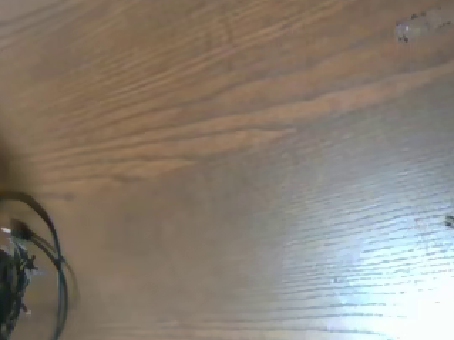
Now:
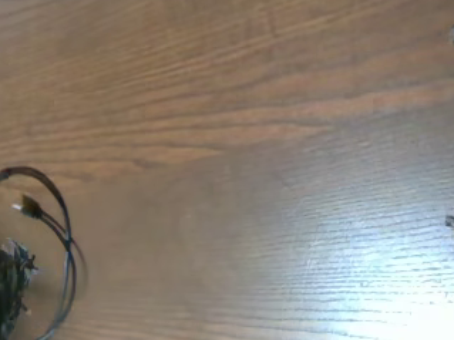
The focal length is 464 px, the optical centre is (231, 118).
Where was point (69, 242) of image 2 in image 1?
[59, 261]
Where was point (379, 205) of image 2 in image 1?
[345, 201]
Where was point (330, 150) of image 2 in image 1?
[295, 151]
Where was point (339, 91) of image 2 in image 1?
[298, 95]
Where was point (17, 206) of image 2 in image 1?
[7, 230]
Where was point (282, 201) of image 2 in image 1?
[254, 205]
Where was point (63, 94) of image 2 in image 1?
[41, 117]
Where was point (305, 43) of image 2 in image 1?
[262, 51]
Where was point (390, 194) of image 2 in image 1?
[354, 190]
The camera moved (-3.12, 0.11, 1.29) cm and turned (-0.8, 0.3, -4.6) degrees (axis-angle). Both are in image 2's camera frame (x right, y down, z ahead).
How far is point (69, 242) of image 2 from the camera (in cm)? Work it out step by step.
In image 1: (59, 261)
Lens distortion: small
Corrected for the turn = (59, 261) rotated by (0.8, -0.3, 4.6) degrees = (46, 240)
Shift in x = 46 − 69 = -23 px
Pixels from centre = 46 − 231 = -185 px
Depth = (focal length × move right − pixels from centre × move ahead) ÷ shift = (464 × (-3.12) − (-185) × 1.29) ÷ (-23) = (-1447.68 − (-238.65)) ÷ (-23) = -1209.03 ÷ (-23) = 52.6 cm
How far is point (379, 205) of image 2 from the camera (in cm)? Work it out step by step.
In image 1: (345, 201)
Lens distortion: small
Corrected for the turn = (345, 201) rotated by (0.8, -0.3, 4.6) degrees = (335, 203)
Shift in x = 335 − 379 = -44 px
Pixels from centre = 335 − 231 = 104 px
Depth = (focal length × move right − pixels from centre × move ahead) ÷ shift = (464 × (-3.12) − 104 × 1.29) ÷ (-44) = (-1447.68 − 134.16) ÷ (-44) = -1581.84 ÷ (-44) = 36.0 cm
